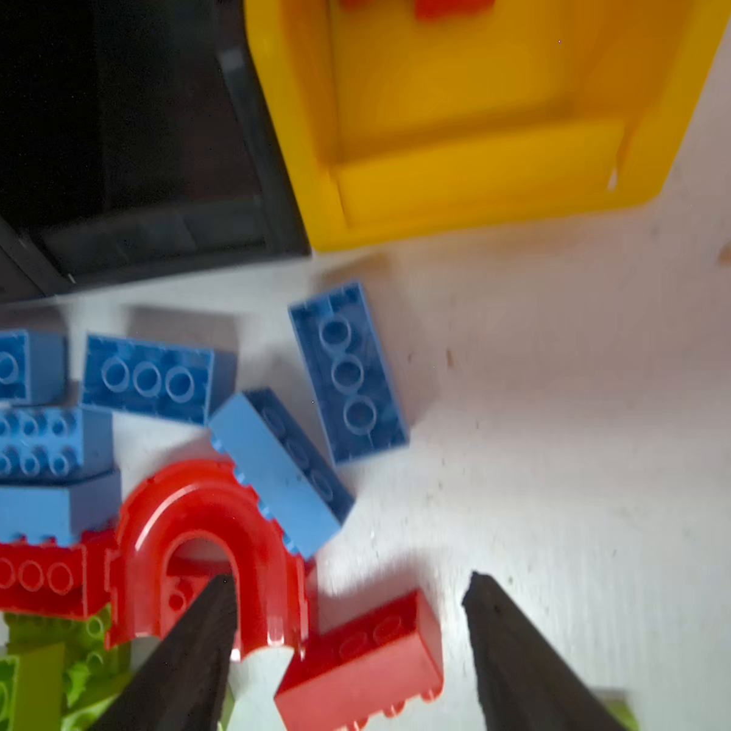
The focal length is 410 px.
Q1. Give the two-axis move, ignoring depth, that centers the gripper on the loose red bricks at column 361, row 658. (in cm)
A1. 0.7 to the right, 7.1 down

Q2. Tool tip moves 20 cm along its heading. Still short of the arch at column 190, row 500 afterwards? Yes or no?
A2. No.

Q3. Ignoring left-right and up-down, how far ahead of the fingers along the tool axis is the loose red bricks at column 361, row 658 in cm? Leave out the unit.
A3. 2.7

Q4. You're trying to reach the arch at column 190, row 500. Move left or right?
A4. left

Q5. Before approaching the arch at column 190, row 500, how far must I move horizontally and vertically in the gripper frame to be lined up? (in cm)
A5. 6.9 to the left, 4.8 down

